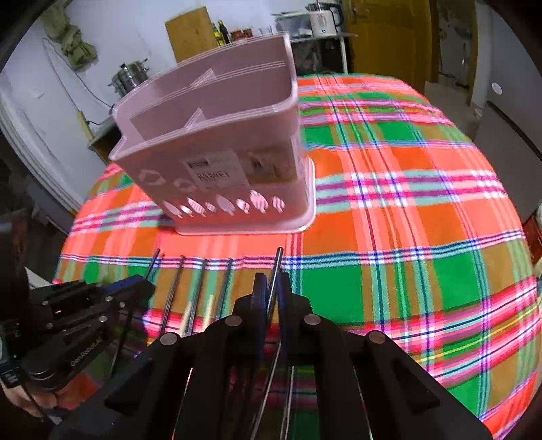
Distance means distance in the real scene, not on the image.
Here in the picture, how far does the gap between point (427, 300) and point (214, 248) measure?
0.604ft

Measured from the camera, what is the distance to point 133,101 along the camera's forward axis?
0.445 feet

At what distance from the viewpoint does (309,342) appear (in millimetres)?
70

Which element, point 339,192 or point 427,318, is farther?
point 339,192

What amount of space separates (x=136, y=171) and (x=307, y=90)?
1.108 ft

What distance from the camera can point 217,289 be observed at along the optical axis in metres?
0.163

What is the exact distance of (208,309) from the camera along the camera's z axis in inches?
6.10

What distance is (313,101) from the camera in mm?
280

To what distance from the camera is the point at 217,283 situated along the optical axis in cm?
16.7

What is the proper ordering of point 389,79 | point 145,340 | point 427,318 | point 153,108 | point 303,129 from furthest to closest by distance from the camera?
1. point 389,79
2. point 303,129
3. point 145,340
4. point 153,108
5. point 427,318

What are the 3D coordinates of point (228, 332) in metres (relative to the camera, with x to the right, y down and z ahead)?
(-0.016, 0.040, 0.072)

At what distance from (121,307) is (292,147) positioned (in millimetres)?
174

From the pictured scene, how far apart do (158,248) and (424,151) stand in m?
0.320

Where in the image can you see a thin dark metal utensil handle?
(277, 267)

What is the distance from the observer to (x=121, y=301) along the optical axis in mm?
133

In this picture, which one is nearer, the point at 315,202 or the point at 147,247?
the point at 315,202

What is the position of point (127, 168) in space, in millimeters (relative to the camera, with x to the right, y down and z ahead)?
(-110, -45, 129)

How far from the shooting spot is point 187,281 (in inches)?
6.84
